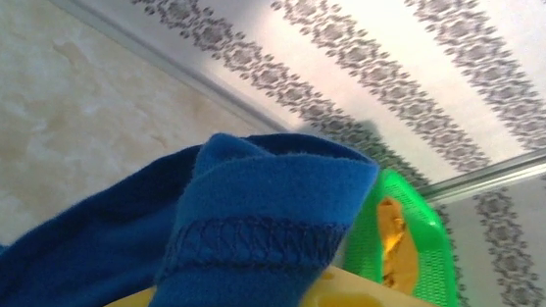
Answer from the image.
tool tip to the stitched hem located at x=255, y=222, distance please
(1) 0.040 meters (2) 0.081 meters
(1)
